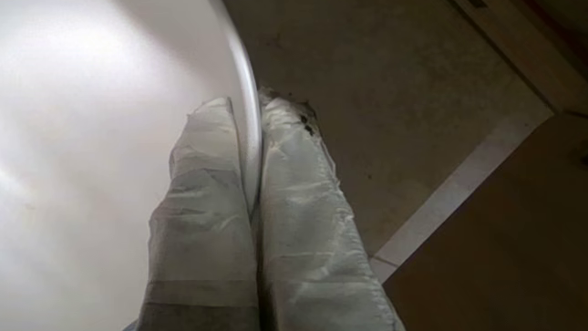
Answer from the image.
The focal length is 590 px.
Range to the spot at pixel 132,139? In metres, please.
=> 0.156 metres
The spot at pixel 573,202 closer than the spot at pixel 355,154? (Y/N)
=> Y
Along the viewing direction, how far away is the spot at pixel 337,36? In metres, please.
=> 0.640 metres
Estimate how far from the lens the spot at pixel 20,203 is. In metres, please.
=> 0.156 metres
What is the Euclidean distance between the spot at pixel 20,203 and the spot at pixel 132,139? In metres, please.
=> 0.037 metres
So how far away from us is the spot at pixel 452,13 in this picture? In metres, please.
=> 0.641 metres
